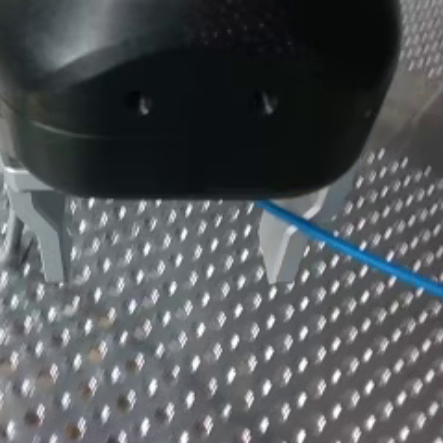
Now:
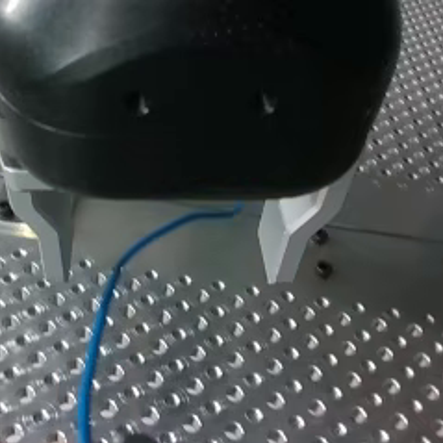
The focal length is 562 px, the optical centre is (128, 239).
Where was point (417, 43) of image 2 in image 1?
out of view
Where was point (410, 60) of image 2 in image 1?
out of view
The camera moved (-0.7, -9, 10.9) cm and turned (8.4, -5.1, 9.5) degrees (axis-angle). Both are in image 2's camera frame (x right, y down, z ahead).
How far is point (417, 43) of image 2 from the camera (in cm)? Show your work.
Same point in image 1: out of view, so can't triangulate
Estimated depth: about 58.8 cm
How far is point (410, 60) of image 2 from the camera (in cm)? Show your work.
Same point in image 1: out of view, so can't triangulate
Estimated depth: about 55.9 cm
